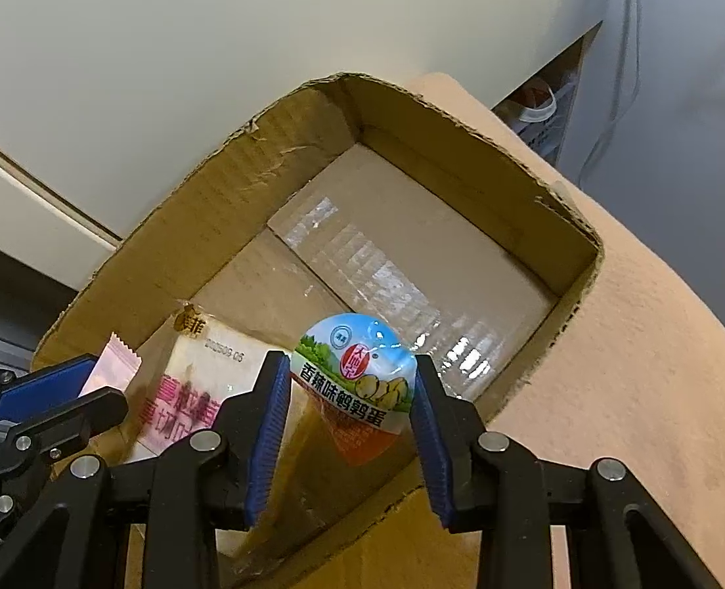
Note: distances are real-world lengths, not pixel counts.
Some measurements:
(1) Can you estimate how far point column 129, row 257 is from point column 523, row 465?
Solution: 20.2 cm.
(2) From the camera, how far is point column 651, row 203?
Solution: 59.4 cm.
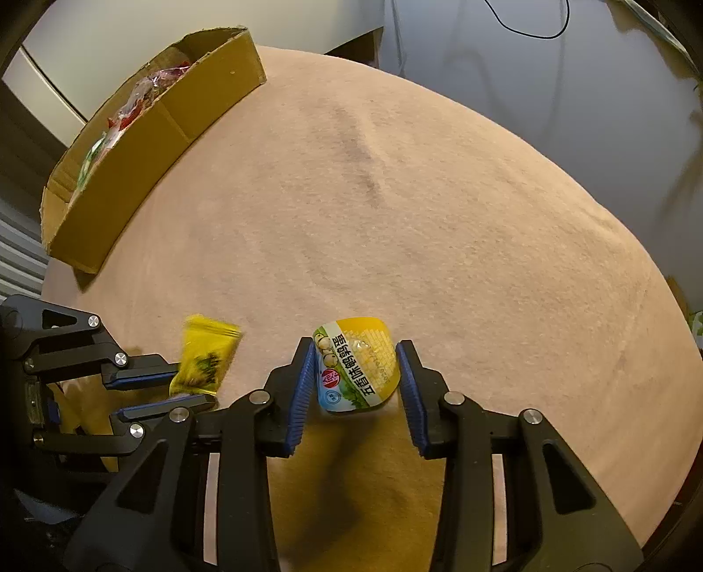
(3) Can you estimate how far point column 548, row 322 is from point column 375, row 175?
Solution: 12.7 cm.
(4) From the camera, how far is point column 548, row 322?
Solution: 11.4 cm.
